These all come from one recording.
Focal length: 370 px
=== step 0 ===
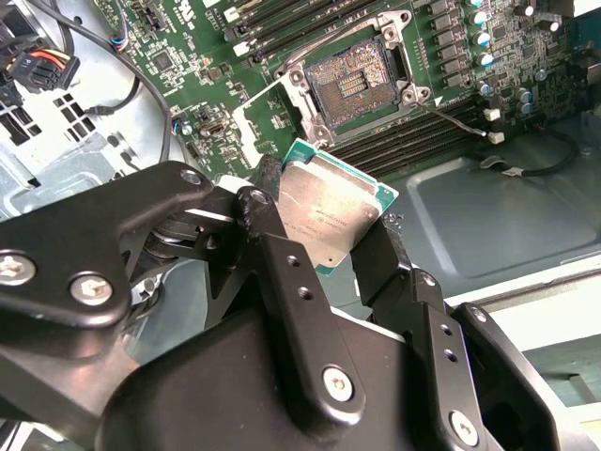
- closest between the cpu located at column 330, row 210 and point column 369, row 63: the cpu located at column 330, row 210
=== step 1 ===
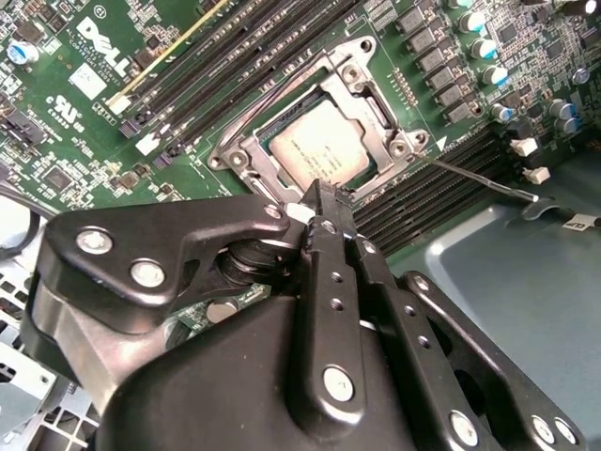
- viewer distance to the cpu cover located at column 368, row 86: 18.0 centimeters
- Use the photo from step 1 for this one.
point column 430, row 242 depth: 23.2 centimeters
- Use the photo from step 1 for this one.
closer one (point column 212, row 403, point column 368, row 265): point column 212, row 403
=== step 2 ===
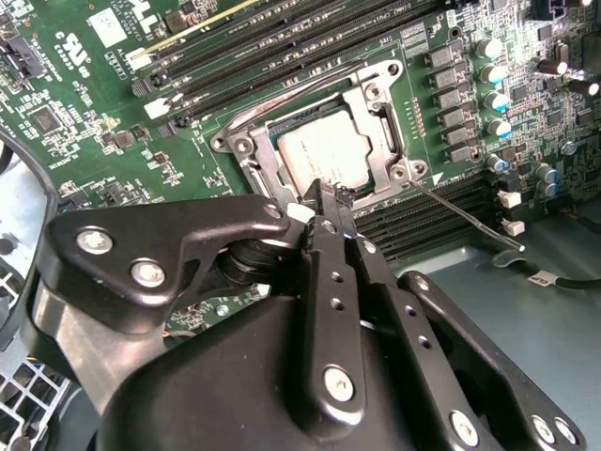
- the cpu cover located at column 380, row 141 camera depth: 19.0 centimeters
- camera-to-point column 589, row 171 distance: 21.3 centimeters
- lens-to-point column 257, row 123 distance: 18.6 centimeters
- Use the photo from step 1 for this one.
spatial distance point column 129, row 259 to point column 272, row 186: 13.1 centimeters
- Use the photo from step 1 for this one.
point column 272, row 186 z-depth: 20.0 centimeters
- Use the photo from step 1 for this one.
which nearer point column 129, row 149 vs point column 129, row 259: point column 129, row 259
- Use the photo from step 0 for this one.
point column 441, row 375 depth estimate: 7.9 centimeters
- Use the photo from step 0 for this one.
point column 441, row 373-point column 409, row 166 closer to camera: point column 441, row 373
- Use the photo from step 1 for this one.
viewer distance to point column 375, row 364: 8.1 centimeters
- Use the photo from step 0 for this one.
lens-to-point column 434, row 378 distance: 7.8 centimeters
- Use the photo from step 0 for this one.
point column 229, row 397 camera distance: 6.1 centimeters
